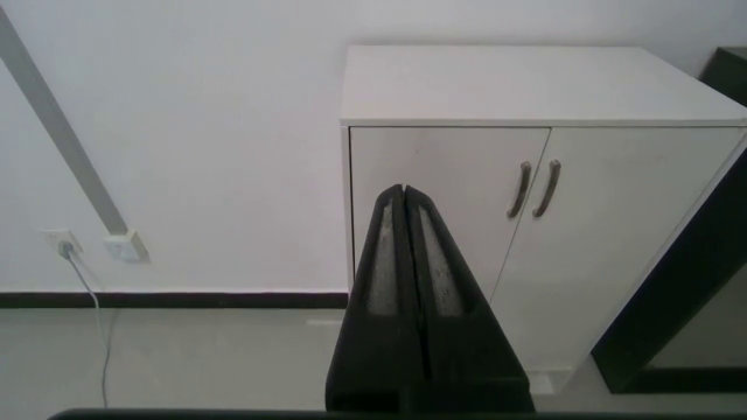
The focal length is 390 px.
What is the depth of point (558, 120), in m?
0.453
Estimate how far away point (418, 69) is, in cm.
56.1
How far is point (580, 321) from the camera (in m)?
0.733
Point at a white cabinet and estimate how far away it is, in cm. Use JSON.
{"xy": [514, 86], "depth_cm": 51.8}
